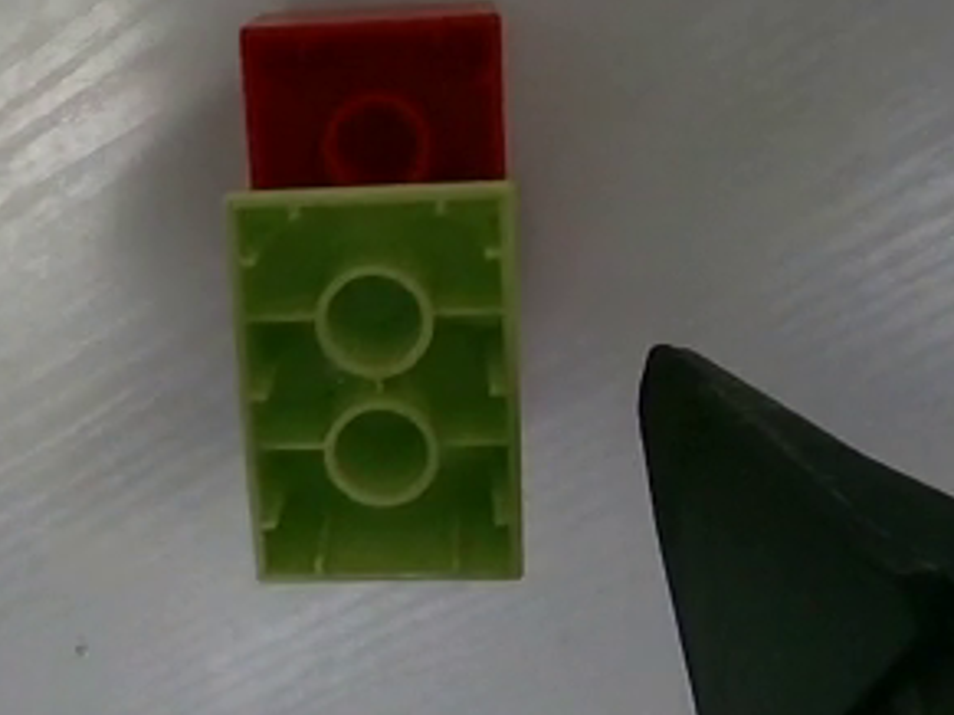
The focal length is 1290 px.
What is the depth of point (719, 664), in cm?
12.1
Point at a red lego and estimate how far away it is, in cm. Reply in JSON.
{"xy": [372, 96], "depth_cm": 15.8}
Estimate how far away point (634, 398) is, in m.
0.186
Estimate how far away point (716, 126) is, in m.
0.175
